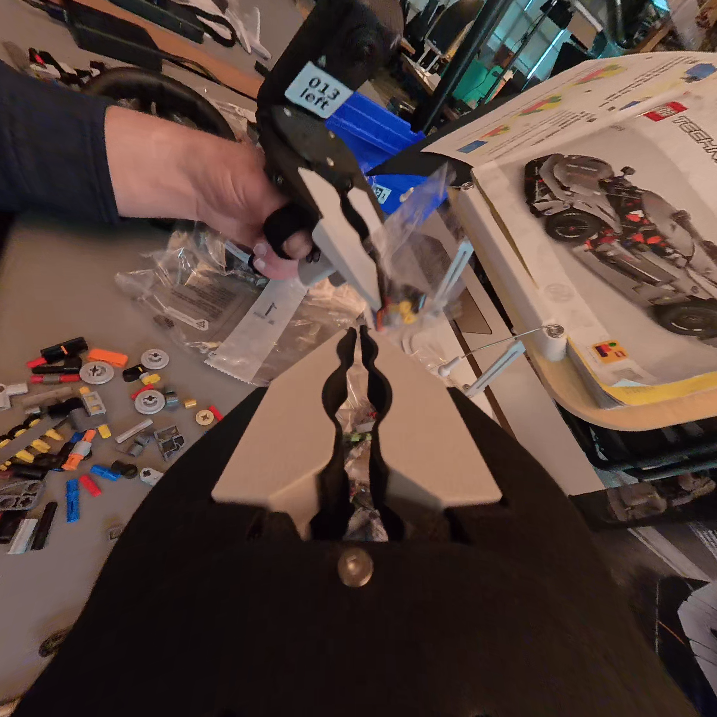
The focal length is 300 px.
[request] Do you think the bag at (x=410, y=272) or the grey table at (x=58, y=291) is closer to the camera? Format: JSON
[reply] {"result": "bag"}
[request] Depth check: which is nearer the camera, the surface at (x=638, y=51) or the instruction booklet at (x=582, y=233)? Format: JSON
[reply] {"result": "instruction booklet at (x=582, y=233)"}
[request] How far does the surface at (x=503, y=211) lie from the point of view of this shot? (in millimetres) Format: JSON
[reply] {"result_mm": 285}
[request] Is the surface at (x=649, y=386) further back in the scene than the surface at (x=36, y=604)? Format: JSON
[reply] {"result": true}
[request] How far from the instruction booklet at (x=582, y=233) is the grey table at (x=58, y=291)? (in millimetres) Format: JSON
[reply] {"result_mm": 432}
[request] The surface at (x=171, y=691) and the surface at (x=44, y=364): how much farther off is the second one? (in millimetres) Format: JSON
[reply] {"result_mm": 171}
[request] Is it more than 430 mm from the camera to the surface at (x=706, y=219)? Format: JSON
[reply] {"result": false}
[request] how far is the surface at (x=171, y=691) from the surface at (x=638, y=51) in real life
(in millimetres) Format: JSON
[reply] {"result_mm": 8499}
